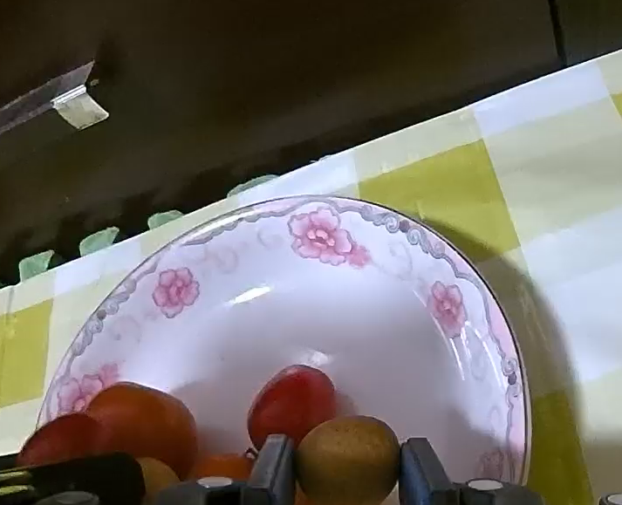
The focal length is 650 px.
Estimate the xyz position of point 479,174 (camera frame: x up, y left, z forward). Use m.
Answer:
(0.031, -0.066, 0.251)

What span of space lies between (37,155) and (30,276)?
0.261 feet

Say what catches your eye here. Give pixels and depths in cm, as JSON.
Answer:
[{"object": "brown-green fruit", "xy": [347, 462], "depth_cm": 13.4}]

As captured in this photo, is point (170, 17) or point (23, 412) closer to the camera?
point (170, 17)

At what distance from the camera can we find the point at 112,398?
212 millimetres

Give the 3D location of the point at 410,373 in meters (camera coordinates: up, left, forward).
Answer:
(-0.040, -0.033, 0.211)

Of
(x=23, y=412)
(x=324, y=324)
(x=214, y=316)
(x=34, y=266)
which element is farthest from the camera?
(x=34, y=266)

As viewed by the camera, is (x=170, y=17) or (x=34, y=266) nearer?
(x=170, y=17)

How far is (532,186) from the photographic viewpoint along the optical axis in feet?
0.778

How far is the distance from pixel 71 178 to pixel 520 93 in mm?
214

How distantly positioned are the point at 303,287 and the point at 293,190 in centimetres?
5.9

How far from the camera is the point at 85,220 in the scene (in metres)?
0.332

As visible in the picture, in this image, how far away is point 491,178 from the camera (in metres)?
0.247

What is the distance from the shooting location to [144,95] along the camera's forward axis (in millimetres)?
273

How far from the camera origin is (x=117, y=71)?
0.860 feet

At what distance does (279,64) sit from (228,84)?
0.078 feet

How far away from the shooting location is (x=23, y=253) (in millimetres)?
351

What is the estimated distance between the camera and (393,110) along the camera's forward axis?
0.918 ft
